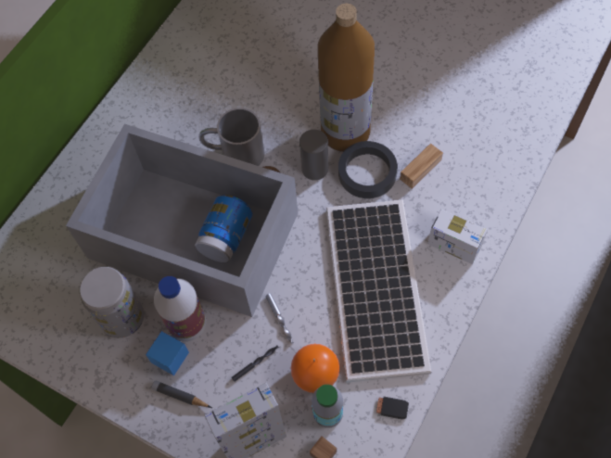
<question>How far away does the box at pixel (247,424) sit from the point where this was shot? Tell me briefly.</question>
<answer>Close to 1.07 metres.</answer>
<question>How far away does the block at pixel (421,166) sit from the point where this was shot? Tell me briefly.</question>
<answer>Close to 1.40 metres.</answer>
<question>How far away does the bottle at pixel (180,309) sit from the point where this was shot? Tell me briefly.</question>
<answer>Close to 1.20 metres.</answer>
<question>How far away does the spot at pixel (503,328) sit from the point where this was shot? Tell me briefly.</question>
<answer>Close to 2.09 metres.</answer>
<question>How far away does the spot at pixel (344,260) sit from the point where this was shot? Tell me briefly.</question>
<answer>Close to 1.34 metres.</answer>
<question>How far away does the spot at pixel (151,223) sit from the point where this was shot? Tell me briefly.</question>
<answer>Close to 1.40 metres.</answer>
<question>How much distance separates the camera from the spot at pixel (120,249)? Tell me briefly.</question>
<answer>I'd estimate 1.27 metres.</answer>
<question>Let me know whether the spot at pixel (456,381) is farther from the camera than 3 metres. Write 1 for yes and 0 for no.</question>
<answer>0</answer>
